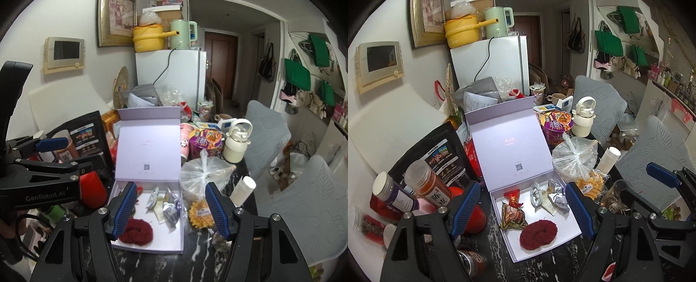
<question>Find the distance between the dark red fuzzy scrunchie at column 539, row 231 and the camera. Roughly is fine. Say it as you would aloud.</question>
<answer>twenty-nine centimetres</answer>
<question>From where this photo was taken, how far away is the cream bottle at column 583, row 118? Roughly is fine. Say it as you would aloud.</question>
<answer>fifty-two centimetres</answer>
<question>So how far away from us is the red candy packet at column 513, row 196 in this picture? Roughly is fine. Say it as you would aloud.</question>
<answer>thirty-nine centimetres</answer>
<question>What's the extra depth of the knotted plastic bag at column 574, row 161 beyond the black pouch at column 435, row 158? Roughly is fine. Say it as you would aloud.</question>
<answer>eleven centimetres</answer>
